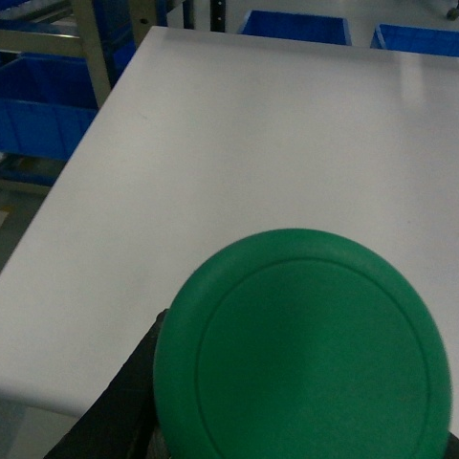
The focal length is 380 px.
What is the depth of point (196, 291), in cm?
6.5
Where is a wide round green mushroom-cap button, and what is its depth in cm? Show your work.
Pixel: (301, 344)
Opposite edges: (157, 343), (443, 343)
Apparent size = 443 - 157 = 286 px
Physical size ≈ 4.8 cm
Depth = focal length * physical size / apparent size = 380 * 4.8 / 286 = 6.4 cm
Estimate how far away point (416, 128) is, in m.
0.42
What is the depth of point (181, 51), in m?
0.51
